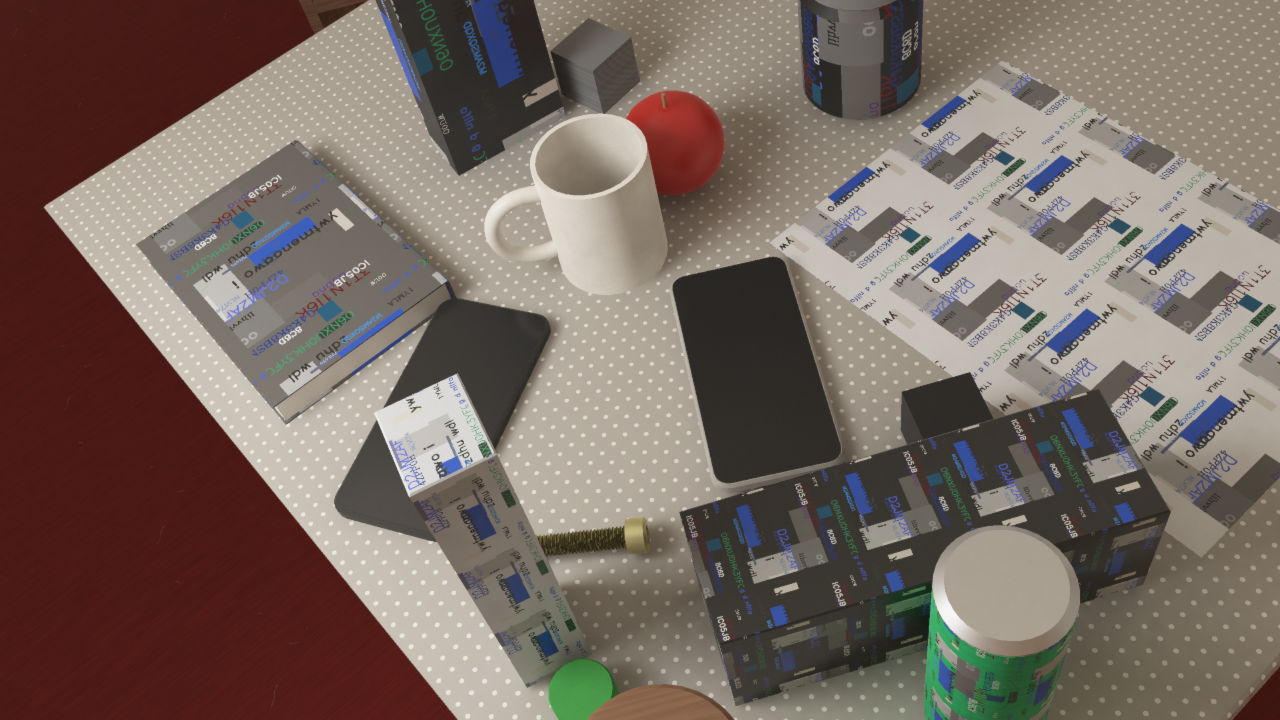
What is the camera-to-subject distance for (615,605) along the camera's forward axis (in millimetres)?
626

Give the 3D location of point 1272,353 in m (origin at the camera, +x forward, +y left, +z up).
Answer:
(0.651, -0.332, 0.003)

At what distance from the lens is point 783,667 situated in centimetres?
56.2

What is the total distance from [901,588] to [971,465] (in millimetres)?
69

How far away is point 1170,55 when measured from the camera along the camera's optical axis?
0.789 metres

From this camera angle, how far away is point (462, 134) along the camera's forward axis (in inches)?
31.65

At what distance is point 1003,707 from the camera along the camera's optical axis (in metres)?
0.488

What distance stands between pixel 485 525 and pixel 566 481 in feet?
0.605

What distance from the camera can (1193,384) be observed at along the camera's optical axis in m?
0.647

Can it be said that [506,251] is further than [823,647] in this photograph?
Yes

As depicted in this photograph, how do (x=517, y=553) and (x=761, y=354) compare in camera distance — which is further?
(x=761, y=354)

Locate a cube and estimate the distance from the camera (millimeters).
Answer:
(595, 65), 811 millimeters

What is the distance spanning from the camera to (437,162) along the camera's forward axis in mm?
837

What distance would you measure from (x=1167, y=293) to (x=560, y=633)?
38.1 centimetres

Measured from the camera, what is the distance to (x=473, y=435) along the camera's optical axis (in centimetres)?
46.6

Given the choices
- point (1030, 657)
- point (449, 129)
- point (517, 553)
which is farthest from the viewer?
point (449, 129)

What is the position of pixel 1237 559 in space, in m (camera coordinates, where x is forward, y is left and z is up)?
(0.589, -0.284, -0.095)

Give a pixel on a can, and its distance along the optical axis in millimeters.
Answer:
(998, 626), 450 millimeters

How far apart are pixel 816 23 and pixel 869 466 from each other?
308 mm
